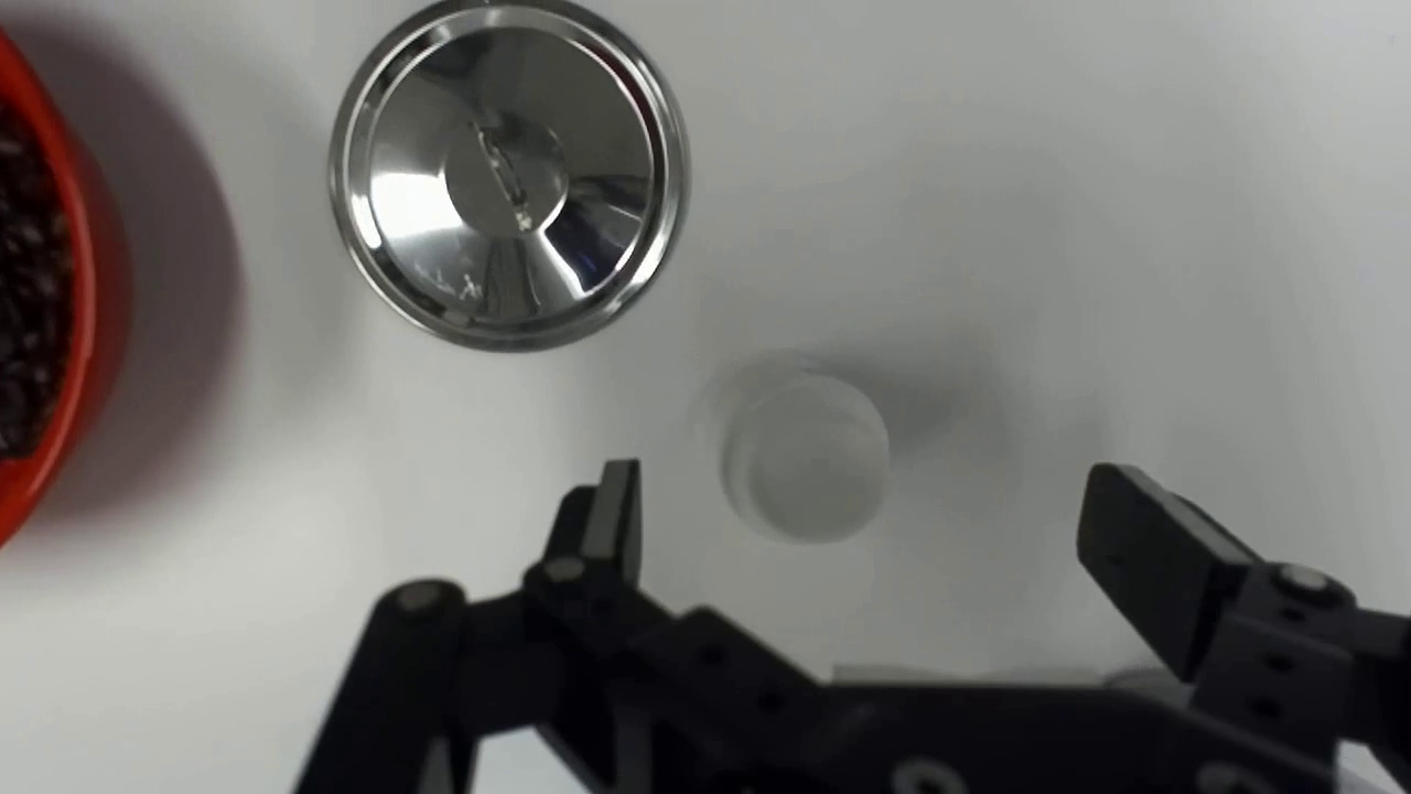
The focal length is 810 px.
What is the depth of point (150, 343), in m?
0.24
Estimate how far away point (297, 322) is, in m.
0.24
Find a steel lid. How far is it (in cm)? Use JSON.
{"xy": [507, 158], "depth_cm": 22.7}
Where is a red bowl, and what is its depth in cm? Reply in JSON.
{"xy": [95, 227], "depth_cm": 18.4}
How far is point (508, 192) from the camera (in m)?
0.23
